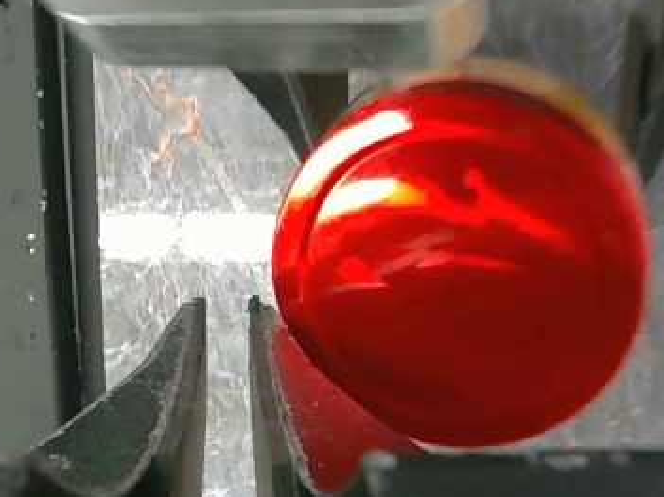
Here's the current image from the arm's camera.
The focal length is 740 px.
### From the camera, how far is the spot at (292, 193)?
13.2 cm

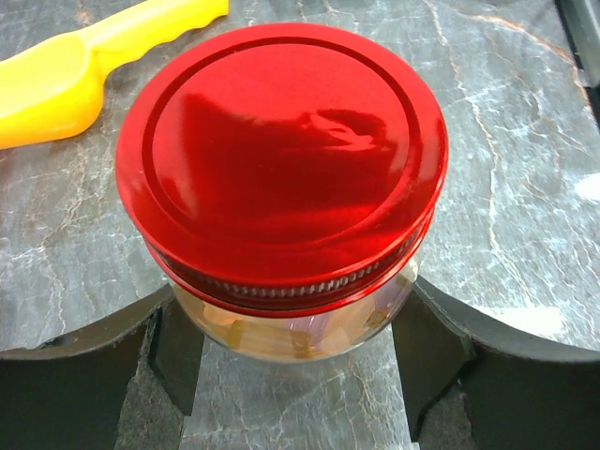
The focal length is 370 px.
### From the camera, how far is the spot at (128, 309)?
9.7 cm

